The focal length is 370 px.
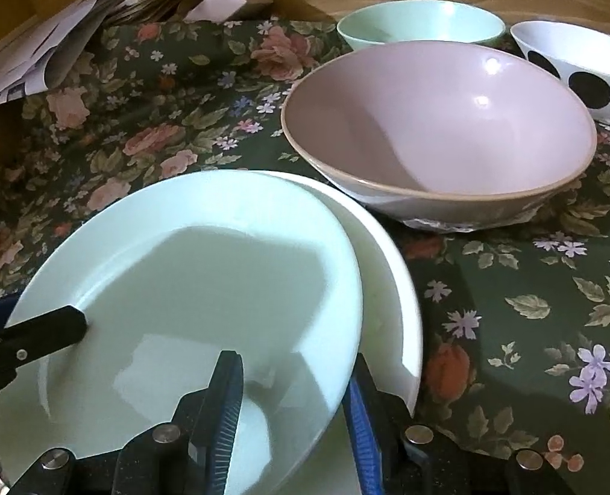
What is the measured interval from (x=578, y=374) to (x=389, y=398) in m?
0.086

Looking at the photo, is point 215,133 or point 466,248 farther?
point 215,133

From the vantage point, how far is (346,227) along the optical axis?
15.4 cm

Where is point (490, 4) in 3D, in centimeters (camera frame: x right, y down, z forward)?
(18.9, -24.8, 28.2)

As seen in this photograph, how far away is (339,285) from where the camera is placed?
12.9cm

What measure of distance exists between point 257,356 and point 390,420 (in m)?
0.065

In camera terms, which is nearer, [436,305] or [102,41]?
[436,305]

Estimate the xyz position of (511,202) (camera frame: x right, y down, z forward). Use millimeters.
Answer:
(72, -17, 115)

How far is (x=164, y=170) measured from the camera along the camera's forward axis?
0.916 ft

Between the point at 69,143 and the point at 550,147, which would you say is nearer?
the point at 550,147

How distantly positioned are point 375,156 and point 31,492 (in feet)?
0.697

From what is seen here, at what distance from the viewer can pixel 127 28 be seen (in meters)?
0.275

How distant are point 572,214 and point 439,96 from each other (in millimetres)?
109

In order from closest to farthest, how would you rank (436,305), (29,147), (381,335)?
(381,335) < (436,305) < (29,147)

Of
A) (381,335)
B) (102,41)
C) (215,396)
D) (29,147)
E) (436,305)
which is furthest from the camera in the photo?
(29,147)

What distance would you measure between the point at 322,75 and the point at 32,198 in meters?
0.349

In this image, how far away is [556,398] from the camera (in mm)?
107

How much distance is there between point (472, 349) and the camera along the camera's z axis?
132mm

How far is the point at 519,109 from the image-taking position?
183 millimetres

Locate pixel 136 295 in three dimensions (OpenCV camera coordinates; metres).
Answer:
(-0.081, 0.022, 0.164)

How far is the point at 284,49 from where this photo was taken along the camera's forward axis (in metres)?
0.316

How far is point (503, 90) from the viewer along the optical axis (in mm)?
189

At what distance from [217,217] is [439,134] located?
0.464 ft
